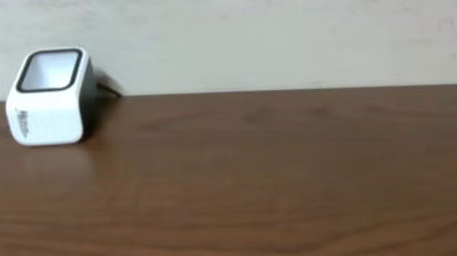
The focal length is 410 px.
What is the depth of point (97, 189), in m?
0.41
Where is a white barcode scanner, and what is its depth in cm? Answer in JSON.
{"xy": [50, 108], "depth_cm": 47.0}
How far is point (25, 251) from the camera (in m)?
0.34
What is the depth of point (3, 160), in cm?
47.3
